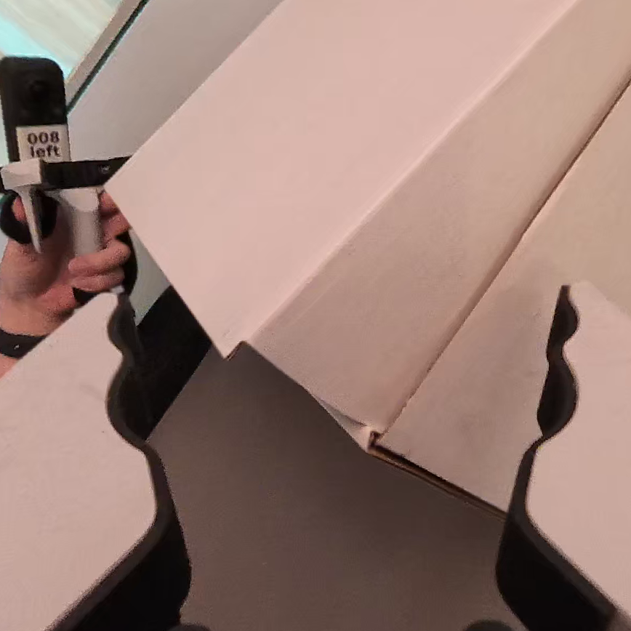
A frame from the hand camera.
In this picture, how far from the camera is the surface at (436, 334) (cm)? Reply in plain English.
Seen from the camera, the surface at (436, 334) lies at a depth of 14.2 centimetres.

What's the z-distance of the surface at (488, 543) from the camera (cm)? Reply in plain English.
The depth of the surface at (488, 543) is 21.8 centimetres.

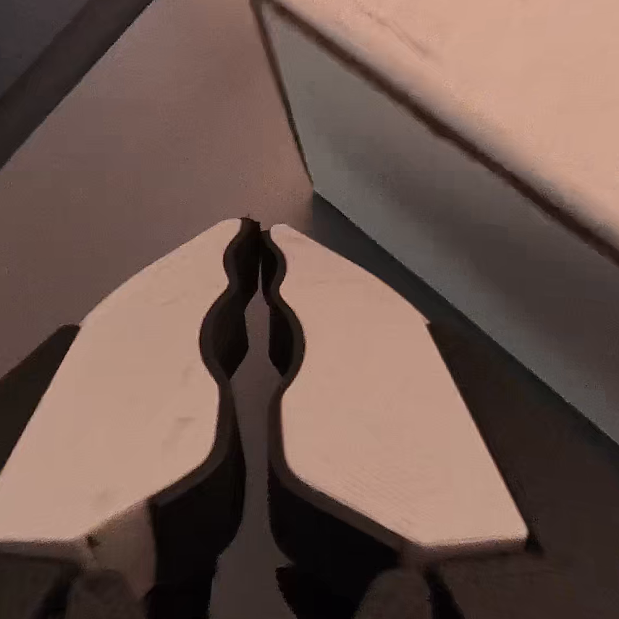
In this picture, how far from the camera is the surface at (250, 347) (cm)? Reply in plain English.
Seen from the camera, the surface at (250, 347) lies at a depth of 19.8 centimetres.

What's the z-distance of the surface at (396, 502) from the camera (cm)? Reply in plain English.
The depth of the surface at (396, 502) is 7.1 centimetres.

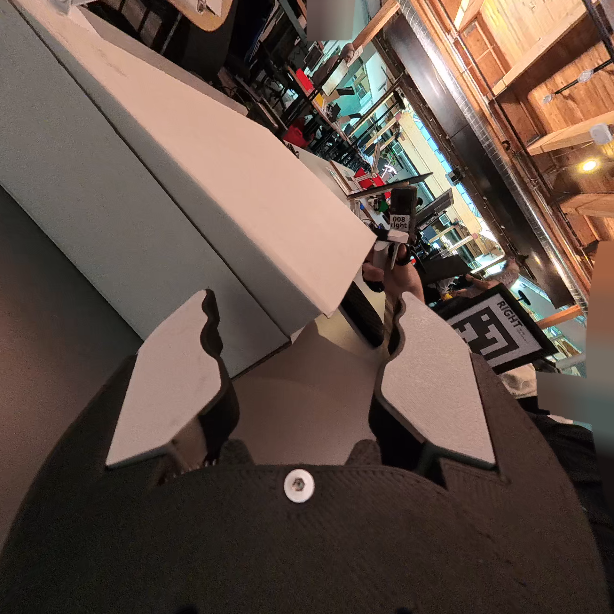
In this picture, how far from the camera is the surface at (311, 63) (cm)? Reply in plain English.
Seen from the camera, the surface at (311, 63) lies at a depth of 387.0 centimetres.

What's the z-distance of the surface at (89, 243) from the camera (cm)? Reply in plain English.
The depth of the surface at (89, 243) is 17.1 centimetres.

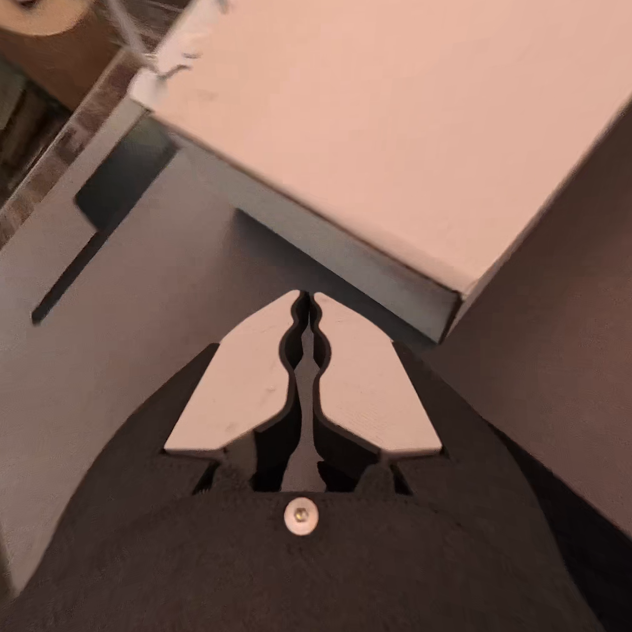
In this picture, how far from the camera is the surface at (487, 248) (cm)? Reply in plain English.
Seen from the camera, the surface at (487, 248) lies at a depth of 10.7 centimetres.

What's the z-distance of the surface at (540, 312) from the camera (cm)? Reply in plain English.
The depth of the surface at (540, 312) is 18.8 centimetres.

